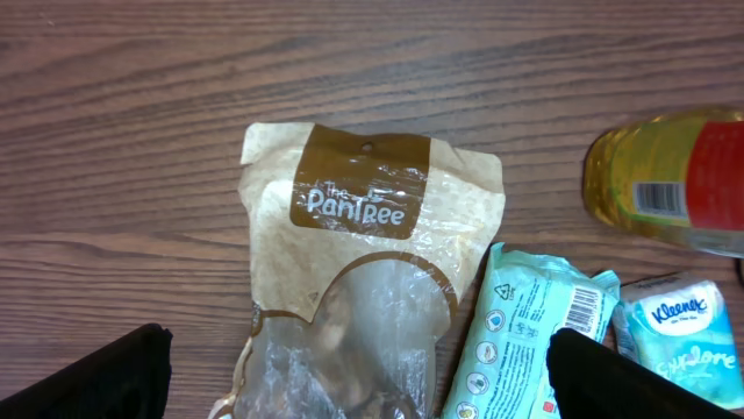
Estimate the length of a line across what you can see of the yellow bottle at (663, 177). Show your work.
Physical span ≈ 6.0 cm
Edge pixels: (663, 115), (663, 240)
Span in the image = 240 - 115 = 125 px
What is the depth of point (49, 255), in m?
0.239
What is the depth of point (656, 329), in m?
0.208
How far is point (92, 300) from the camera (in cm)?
24.0
